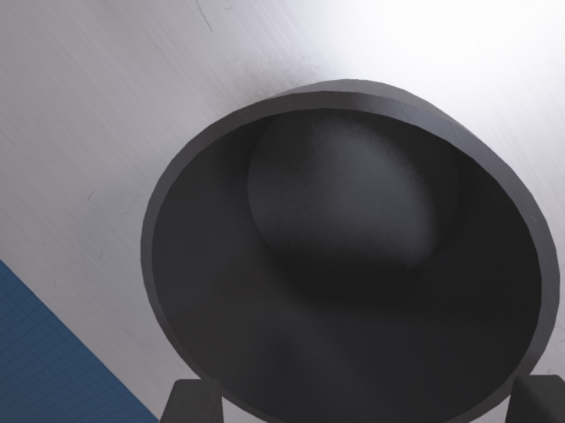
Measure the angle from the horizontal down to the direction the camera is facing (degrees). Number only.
63
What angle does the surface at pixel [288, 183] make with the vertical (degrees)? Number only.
90
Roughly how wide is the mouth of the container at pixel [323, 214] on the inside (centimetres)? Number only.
11.5
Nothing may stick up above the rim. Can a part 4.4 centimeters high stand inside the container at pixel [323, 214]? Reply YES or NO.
YES
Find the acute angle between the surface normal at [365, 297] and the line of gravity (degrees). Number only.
86
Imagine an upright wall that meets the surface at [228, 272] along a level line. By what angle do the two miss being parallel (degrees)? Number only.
2
